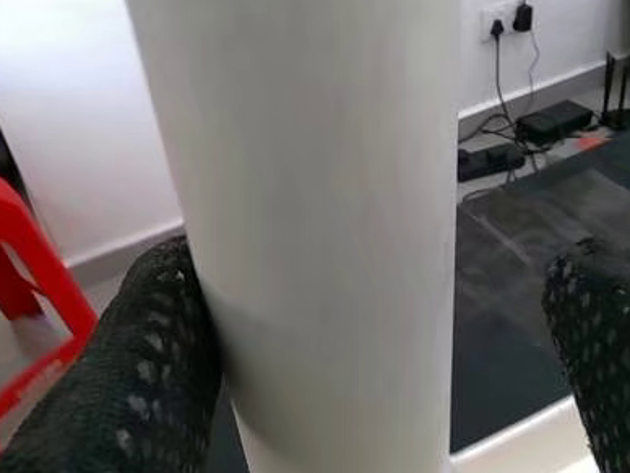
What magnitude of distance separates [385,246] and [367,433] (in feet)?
0.095

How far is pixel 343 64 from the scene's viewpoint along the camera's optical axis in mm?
66

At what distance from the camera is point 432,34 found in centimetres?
7.2

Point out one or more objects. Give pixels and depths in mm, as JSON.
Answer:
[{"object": "leg", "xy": [301, 203], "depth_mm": 72}]

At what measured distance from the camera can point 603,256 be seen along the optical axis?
0.089 meters

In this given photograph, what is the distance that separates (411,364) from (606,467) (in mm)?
27

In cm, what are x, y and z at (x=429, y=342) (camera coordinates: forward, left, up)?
(9.2, -1.6, -1.5)

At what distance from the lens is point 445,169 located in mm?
81

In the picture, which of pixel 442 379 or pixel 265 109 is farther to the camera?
pixel 442 379

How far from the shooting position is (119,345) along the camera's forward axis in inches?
2.81

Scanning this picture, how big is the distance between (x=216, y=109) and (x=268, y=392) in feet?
0.128

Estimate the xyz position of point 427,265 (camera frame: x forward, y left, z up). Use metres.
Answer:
(0.084, -0.015, -0.004)

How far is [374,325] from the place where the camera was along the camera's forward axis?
0.266 feet

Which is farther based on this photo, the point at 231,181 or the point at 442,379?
the point at 442,379

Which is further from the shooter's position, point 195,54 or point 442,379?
point 442,379

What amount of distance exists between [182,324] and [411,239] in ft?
0.096

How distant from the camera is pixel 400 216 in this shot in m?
0.076

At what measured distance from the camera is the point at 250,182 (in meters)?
0.071
